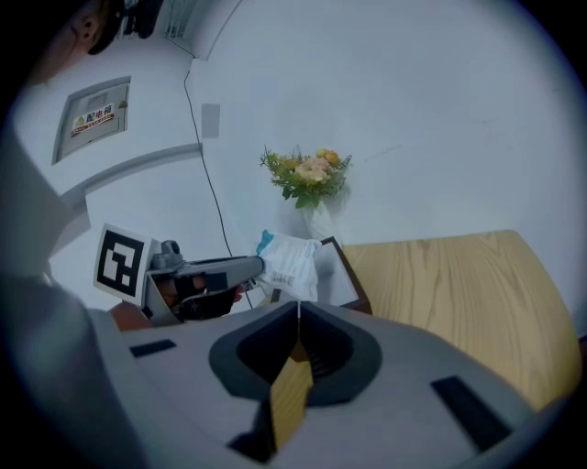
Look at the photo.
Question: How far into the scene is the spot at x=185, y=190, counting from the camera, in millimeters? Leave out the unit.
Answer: 573

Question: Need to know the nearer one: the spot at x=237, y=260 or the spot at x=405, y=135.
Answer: spot at x=237, y=260

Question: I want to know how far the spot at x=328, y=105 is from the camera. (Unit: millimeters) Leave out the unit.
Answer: 273

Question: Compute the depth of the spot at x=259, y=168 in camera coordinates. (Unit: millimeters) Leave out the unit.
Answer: 530

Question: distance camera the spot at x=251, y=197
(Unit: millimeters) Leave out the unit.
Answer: 643

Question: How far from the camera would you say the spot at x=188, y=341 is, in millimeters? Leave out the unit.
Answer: 40

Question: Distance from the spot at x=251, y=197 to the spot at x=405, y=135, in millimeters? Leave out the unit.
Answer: 625

